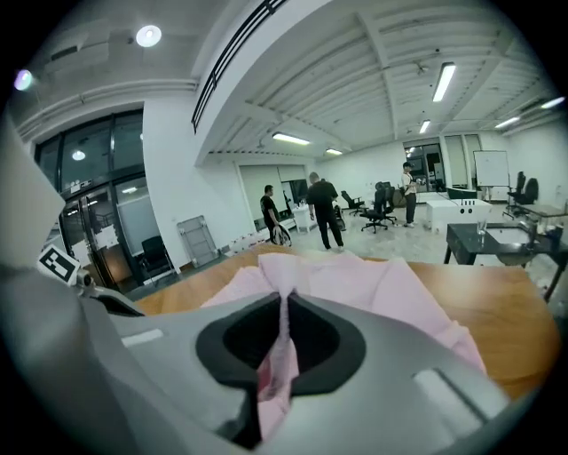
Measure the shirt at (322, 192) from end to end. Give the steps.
Physical size ~ 58.8 cm
Edges: (322, 181), (322, 212)
Apparent size = 212 - 181 = 31 px
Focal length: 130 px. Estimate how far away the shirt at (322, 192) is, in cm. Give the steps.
Depth = focal length * physical size / apparent size = 130 * 58.8 / 31 = 246.6 cm
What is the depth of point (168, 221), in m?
2.439
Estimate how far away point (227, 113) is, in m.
1.460
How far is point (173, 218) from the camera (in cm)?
251.7
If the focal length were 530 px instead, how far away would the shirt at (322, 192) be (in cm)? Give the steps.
Depth = focal length * physical size / apparent size = 530 * 58.8 / 31 = 1005.3 cm
